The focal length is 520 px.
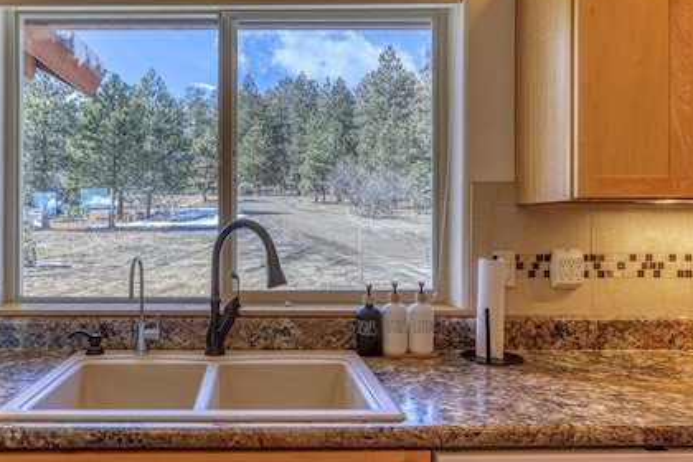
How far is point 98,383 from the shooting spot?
1.44 metres

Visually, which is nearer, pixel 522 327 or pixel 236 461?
pixel 236 461

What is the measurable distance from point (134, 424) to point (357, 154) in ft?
3.84

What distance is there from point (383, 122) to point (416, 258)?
1.58 feet

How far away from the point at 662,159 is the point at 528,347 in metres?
0.65

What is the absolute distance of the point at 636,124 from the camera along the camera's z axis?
147cm

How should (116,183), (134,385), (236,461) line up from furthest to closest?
(116,183), (134,385), (236,461)

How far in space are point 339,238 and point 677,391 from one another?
1.02 meters

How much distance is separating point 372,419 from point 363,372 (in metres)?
0.37

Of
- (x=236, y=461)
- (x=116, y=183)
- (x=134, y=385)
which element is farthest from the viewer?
(x=116, y=183)

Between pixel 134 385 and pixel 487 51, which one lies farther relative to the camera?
pixel 487 51

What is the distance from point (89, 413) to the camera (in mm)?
986

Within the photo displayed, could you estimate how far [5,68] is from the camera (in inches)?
66.5

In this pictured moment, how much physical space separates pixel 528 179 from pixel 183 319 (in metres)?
1.16

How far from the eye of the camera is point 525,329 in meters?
1.72

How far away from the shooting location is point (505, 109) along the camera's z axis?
176 cm

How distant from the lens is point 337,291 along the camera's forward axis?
1814 mm

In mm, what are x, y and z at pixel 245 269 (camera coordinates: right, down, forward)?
(-358, 137, 1786)

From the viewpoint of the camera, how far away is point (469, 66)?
69.1 inches

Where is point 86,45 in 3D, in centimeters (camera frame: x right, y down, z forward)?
(-91, -65, 175)

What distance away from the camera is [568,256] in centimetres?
174

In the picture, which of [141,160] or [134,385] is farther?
[141,160]

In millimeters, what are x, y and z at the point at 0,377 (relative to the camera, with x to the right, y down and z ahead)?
(-897, 379, 1246)
